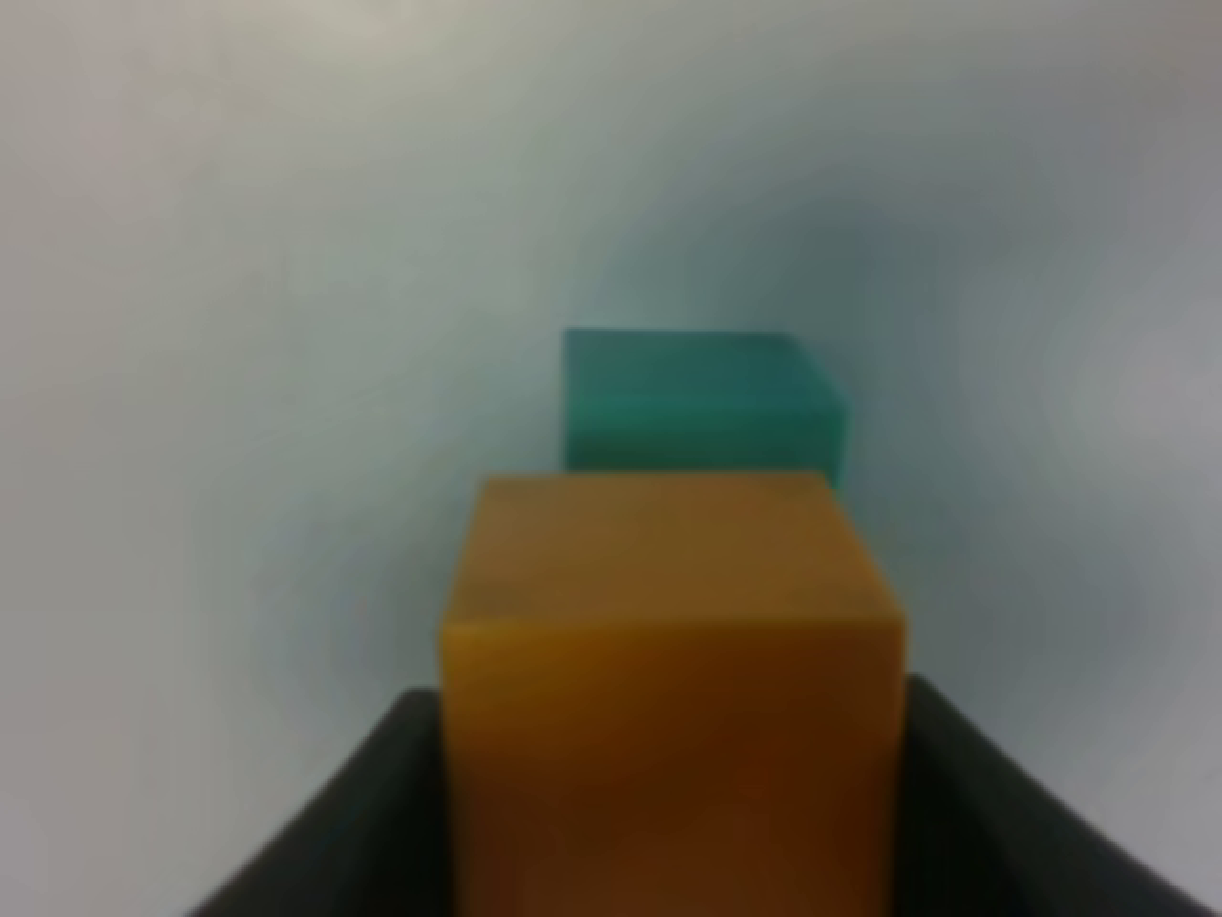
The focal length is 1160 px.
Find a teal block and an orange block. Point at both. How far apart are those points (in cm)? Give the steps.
Teal block: pixel (655, 400), depth ≈ 16.5 cm
Orange block: pixel (673, 648), depth ≈ 10.2 cm
Gap in the image plane ≈ 2.5 cm
Depth gap = 16.5 − 10.2 = 6.3 cm
Straight-line distance = √(gap in the image plane² + depth gap²) = √(2.5² + 6.3²) = 6.8 cm
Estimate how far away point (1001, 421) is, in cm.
21.0
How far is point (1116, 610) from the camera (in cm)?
22.7
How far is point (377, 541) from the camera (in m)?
0.204
